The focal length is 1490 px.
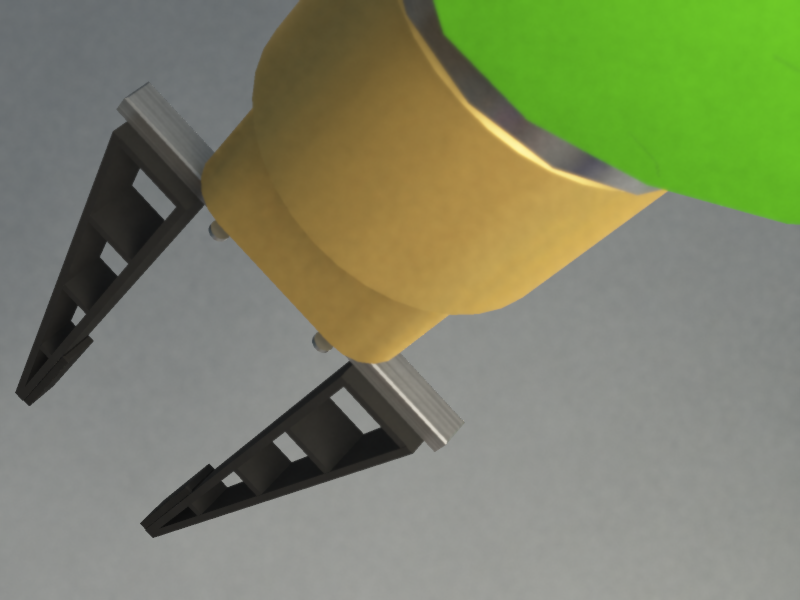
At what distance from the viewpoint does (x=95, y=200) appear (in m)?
0.36

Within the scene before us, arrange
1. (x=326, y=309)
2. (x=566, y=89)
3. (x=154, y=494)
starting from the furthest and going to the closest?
(x=154, y=494) → (x=326, y=309) → (x=566, y=89)

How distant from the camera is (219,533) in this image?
0.56 m

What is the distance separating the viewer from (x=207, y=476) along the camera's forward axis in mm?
416

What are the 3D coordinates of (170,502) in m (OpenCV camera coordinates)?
(-0.065, 0.057, 0.420)

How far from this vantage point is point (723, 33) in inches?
7.62

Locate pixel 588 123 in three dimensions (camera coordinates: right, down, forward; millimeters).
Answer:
(28, -27, 224)

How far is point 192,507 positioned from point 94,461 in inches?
6.66

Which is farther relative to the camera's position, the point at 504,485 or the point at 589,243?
the point at 504,485

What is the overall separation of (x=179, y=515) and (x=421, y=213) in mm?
198

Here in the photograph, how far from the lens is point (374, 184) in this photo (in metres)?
0.26

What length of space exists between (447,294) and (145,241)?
0.11 m

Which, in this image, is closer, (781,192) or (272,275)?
(781,192)

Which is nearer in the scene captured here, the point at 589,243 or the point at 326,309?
the point at 589,243

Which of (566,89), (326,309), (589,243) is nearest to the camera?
(566,89)

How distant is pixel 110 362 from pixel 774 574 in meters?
0.27

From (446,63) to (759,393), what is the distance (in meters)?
0.38

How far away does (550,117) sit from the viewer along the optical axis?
8.90 inches

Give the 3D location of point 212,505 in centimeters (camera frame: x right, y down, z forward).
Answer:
(-5.2, 5.7, 41.4)

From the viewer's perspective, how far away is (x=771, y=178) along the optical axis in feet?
0.73

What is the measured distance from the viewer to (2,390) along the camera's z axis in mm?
583

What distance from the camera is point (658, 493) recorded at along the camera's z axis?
0.57 metres
